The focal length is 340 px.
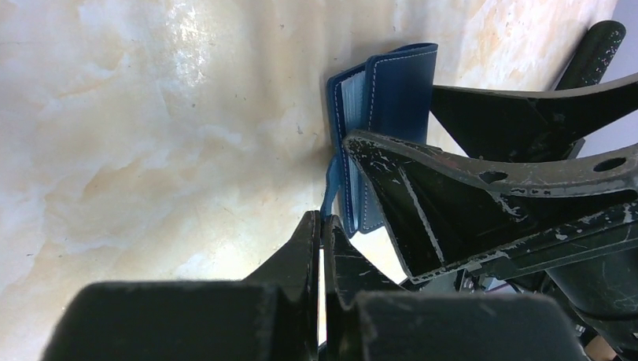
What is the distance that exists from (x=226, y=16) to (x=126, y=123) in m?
0.055

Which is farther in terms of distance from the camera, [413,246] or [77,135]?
[413,246]

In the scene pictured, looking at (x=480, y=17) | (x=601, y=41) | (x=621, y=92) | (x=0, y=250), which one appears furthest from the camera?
(x=601, y=41)

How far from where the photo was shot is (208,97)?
13.6cm

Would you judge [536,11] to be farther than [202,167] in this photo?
Yes

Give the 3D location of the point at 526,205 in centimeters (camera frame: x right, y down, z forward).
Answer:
(7.3, 0.9, 11.9)

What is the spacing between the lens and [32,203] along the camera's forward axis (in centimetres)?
11.0

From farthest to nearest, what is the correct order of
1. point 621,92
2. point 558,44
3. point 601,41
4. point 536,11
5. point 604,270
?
1. point 601,41
2. point 558,44
3. point 536,11
4. point 621,92
5. point 604,270

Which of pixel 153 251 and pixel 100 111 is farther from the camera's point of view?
pixel 153 251

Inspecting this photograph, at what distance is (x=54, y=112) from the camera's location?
10.5 cm

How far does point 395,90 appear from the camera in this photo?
0.609ft

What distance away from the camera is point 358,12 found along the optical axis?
17.2cm

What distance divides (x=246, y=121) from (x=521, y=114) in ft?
0.506

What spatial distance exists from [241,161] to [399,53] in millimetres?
100

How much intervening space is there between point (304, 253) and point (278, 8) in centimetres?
10.5

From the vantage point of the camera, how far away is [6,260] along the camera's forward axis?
11.1cm

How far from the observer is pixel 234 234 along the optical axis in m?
0.170

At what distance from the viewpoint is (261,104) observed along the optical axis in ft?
0.504

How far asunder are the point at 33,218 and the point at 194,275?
7.0cm

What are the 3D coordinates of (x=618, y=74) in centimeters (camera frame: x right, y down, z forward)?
(47.7, -16.9, 53.2)

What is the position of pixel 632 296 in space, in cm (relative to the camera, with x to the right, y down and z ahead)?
(12.3, 4.5, 13.1)

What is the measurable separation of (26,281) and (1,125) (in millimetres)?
55

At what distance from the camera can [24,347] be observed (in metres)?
0.123
